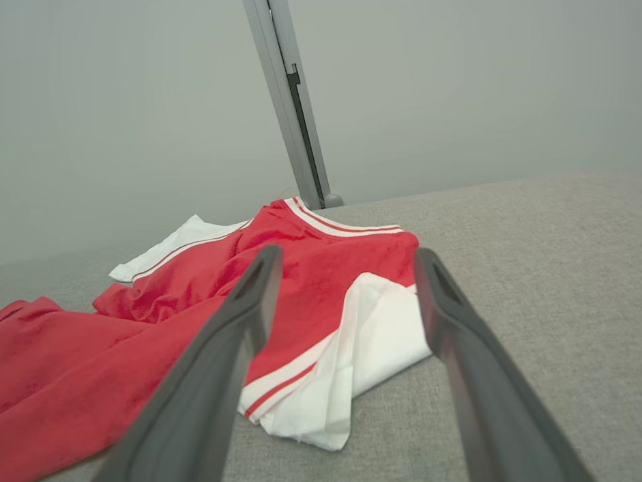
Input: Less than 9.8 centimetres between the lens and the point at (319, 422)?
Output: nope
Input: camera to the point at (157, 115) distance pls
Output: Maybe 65.3 centimetres.
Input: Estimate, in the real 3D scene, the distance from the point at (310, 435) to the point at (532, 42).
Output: The distance is about 66.2 centimetres.
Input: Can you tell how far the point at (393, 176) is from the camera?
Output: Around 67.5 centimetres.
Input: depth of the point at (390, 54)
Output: I'd estimate 56.0 centimetres.
